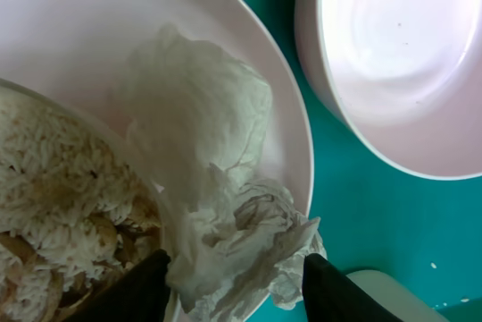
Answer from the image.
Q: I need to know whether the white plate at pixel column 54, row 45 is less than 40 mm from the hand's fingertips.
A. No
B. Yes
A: A
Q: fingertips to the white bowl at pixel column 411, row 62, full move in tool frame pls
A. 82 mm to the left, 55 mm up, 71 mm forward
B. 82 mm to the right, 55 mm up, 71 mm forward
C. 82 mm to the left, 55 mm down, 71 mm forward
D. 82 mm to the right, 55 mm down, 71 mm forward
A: B
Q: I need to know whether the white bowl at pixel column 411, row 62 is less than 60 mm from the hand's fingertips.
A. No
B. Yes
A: A
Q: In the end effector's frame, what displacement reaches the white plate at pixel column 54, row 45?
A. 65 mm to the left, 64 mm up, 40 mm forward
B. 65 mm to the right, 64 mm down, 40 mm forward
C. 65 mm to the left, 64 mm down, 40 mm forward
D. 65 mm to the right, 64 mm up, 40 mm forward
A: A
